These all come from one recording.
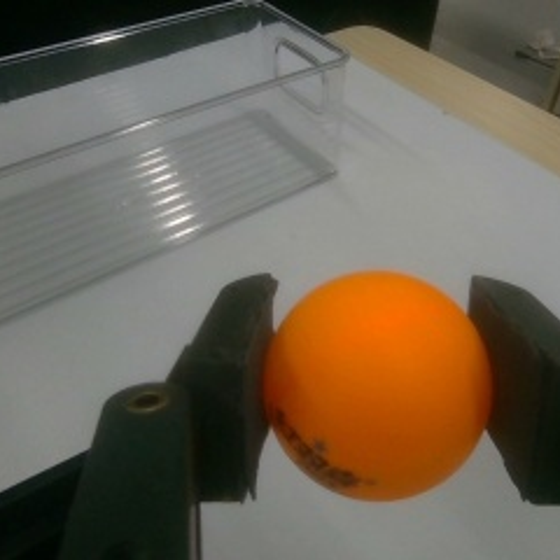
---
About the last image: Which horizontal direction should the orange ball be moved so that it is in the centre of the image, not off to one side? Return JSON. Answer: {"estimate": "left"}
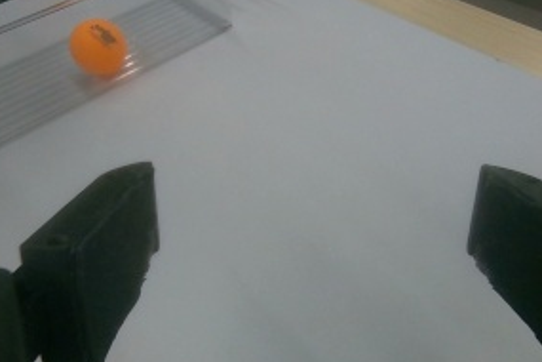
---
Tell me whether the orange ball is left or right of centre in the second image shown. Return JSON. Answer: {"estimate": "left"}
